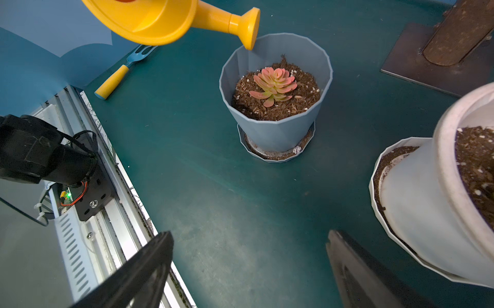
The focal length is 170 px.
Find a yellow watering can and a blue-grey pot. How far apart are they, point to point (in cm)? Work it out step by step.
Yellow watering can: at (150, 21), depth ~ 15.8 cm
Blue-grey pot: at (275, 128), depth ~ 20.2 cm
Gap across the image ~ 15.0 cm
Depth gap = 20.2 - 15.8 = 4.4 cm
Straight-line distance = sqrt(gap across the image**2 + depth gap**2) = sqrt(15.0**2 + 4.4**2) = 15.6 cm
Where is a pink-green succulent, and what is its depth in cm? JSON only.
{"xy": [274, 83], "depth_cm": 24.4}
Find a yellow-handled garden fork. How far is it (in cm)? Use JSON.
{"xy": [118, 75], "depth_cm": 46.5}
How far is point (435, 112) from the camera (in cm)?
29.2
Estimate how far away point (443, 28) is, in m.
0.283
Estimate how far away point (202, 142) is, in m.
0.348
